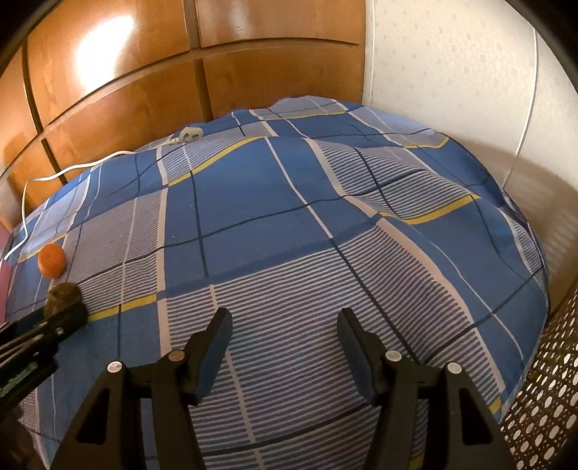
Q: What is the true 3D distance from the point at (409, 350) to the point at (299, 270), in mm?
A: 86 millimeters.
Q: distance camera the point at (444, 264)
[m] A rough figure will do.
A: 0.12 meters.
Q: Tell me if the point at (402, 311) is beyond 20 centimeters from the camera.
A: No.
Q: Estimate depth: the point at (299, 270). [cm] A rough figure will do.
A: 15 centimeters.
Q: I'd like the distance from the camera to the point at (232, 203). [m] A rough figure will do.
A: 0.20 meters.
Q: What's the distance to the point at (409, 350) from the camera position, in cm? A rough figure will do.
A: 10 centimeters.
